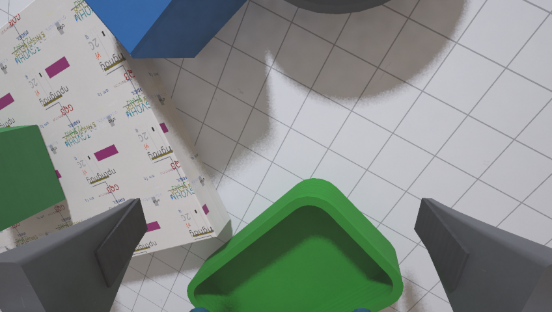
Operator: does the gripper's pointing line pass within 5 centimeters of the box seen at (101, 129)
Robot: no
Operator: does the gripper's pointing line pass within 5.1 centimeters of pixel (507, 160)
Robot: no
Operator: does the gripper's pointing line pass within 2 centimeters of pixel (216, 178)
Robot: no
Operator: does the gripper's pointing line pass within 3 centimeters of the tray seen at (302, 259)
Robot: no
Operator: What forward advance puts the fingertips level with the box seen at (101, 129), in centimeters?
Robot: 6.1
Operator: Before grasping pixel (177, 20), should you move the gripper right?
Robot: no
